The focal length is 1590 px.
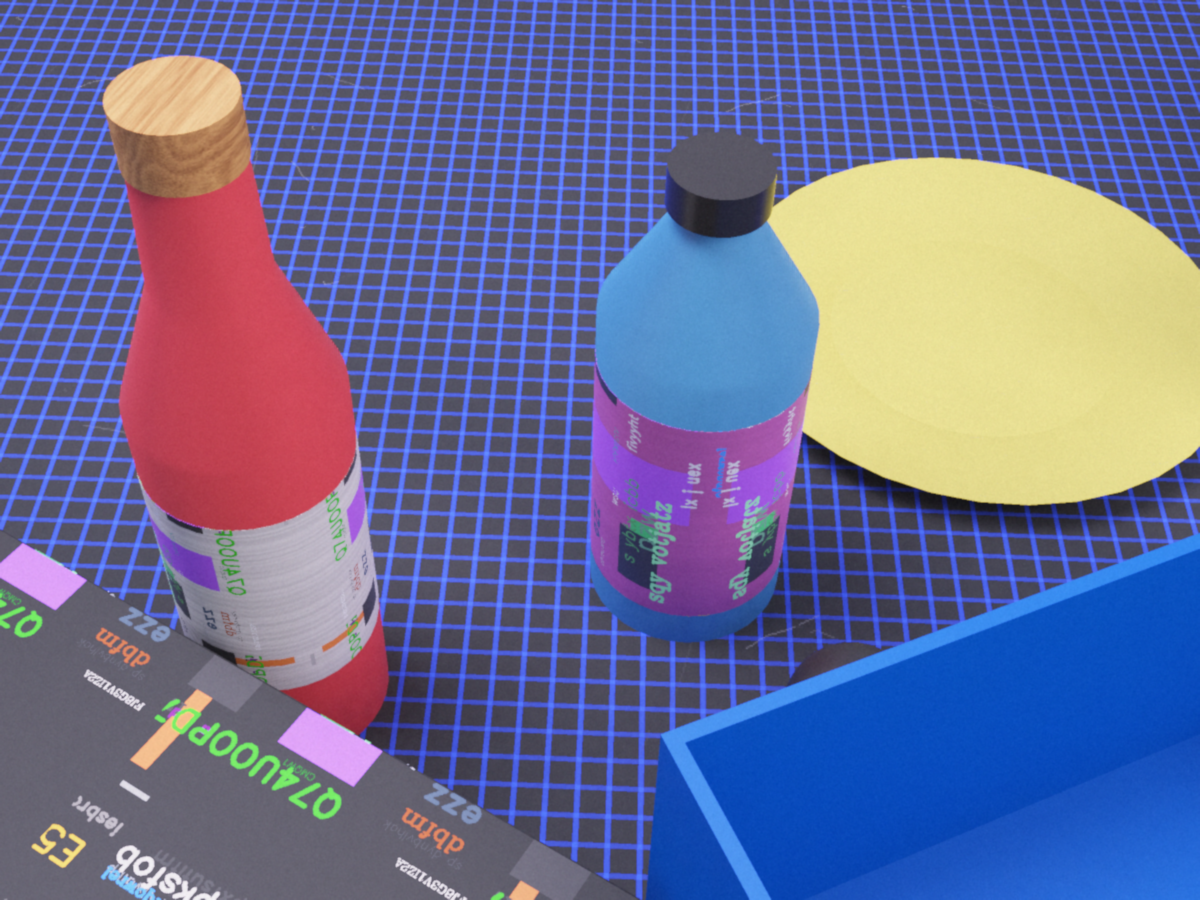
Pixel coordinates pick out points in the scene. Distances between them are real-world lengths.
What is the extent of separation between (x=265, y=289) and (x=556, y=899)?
170 mm

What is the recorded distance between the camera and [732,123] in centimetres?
73.5

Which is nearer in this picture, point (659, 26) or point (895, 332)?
point (895, 332)

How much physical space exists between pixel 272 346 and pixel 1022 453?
0.307 metres

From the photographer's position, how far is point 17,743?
0.432 meters

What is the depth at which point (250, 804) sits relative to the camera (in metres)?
0.421

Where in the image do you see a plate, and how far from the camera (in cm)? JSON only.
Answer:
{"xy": [994, 331], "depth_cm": 63.8}

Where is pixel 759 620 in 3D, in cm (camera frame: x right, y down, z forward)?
(5.5, 5.8, 54.4)

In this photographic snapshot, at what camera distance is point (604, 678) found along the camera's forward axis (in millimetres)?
527

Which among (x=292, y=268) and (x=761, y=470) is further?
(x=292, y=268)

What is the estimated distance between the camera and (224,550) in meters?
0.424

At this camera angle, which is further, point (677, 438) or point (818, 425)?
point (818, 425)

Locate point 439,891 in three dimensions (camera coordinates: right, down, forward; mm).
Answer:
(-41, 113, 406)

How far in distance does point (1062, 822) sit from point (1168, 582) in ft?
0.349

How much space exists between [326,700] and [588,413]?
172 millimetres

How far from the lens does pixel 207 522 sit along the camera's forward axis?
41.6 centimetres

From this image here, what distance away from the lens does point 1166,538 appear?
0.572 m

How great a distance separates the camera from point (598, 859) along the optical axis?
0.482 m
